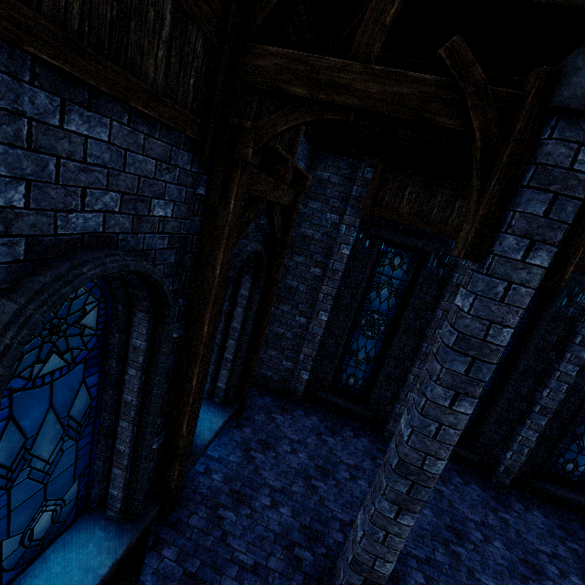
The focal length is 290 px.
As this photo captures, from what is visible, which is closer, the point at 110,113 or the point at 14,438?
the point at 110,113

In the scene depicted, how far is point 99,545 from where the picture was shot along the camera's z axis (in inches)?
154

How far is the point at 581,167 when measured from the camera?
2.43 metres

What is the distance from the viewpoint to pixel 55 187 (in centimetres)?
201

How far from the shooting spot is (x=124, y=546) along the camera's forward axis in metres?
4.01

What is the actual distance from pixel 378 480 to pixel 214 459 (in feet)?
13.2

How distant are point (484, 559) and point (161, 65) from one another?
31.0ft

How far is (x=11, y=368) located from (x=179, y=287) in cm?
207

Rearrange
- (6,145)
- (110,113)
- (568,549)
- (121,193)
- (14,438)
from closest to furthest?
(6,145)
(110,113)
(121,193)
(14,438)
(568,549)

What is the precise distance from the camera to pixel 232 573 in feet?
14.9

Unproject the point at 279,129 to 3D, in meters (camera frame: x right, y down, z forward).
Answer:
(-0.15, -1.82, 3.27)

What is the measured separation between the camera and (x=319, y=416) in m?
8.70

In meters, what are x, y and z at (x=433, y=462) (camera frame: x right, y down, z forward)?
(1.57, 1.89, 3.26)

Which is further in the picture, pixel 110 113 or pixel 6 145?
pixel 110 113

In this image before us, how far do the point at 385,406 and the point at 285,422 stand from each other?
297 cm

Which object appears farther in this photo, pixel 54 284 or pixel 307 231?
pixel 307 231

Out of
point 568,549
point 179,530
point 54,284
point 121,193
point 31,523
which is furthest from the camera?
point 568,549

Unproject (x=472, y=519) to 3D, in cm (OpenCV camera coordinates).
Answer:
(412, 521, 671)

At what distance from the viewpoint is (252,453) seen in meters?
6.78

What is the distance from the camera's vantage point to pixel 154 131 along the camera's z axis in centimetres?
263

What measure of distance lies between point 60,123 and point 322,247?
647 cm

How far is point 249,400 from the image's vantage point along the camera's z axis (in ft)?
27.9

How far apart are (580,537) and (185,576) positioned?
9183mm
